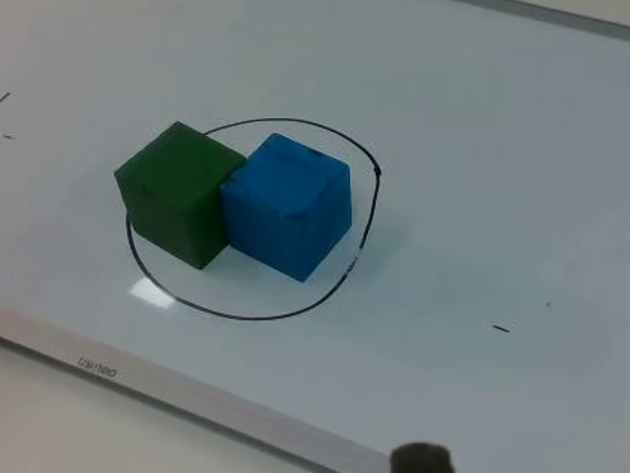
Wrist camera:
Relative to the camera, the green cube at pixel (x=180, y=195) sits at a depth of 47 cm.
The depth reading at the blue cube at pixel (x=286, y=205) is 46 cm.
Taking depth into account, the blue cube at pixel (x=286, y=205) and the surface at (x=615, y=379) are 18 cm apart.
